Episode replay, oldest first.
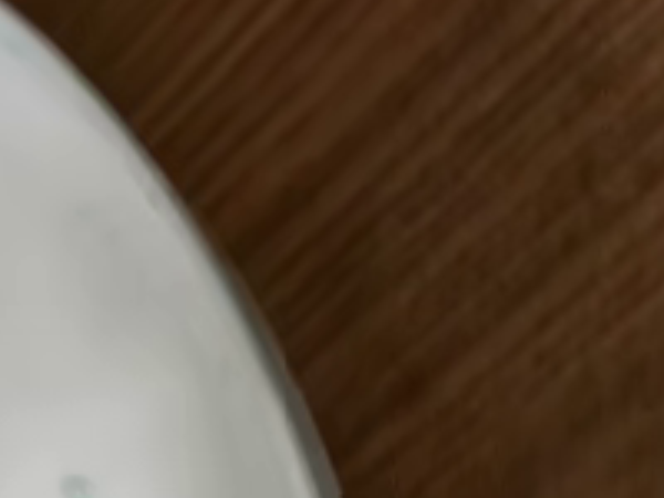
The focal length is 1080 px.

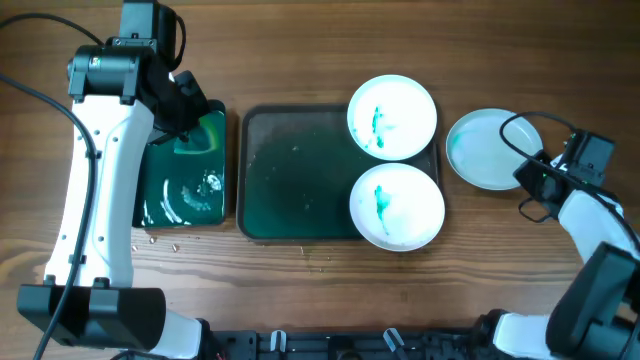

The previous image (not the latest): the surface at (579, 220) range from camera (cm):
12.3
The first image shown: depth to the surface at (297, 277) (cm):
13.2
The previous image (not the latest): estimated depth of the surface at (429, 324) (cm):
12.6
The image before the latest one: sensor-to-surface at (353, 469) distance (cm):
12.7
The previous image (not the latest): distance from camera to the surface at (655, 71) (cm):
12.2
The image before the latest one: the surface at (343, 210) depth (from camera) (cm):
13.1
